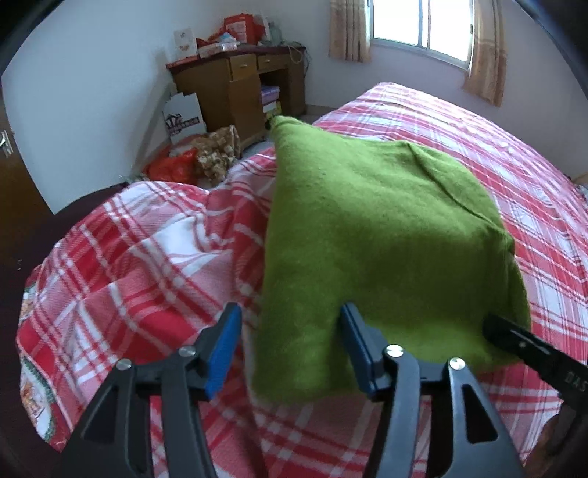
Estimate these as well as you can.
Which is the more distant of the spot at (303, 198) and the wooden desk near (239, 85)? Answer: The wooden desk near (239, 85).
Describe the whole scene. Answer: A piece of green fabric lies on a bed with a red and white plaid cover, with dark gripper fingers in front of it. Behind the bed, a brown wooden desk with several items on top stands in the corner. A bright window with light curtains is set in the pale wall.
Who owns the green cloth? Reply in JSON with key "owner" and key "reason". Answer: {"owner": null, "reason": "The photo can't show who owns it."}
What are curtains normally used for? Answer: Curtains are used to cover a window, blocking light and giving privacy.
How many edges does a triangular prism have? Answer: A triangular prism has nine edges.
